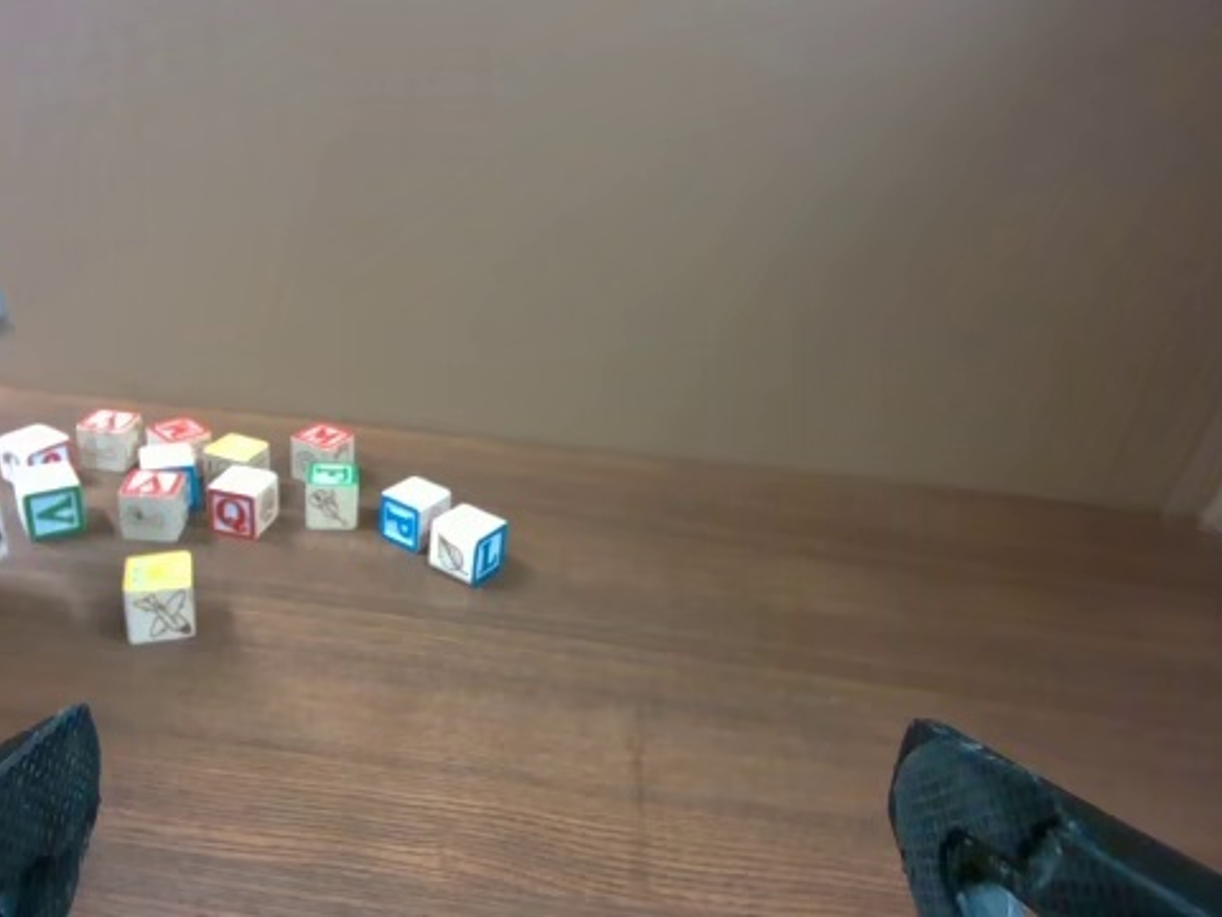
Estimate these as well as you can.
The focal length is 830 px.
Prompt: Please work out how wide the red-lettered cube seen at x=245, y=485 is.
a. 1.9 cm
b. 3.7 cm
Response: b

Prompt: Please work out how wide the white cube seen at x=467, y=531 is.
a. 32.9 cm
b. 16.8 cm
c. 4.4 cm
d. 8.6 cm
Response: c

